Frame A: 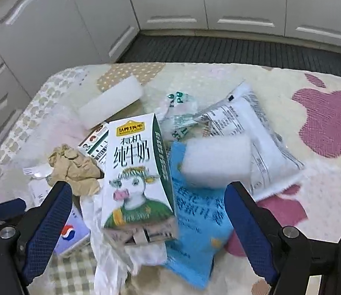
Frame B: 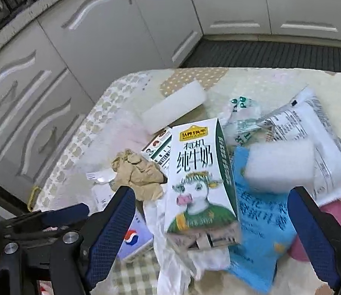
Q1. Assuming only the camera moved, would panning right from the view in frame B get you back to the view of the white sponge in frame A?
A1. yes

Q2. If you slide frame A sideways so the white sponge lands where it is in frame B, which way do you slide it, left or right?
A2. right

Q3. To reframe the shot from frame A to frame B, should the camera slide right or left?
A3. left

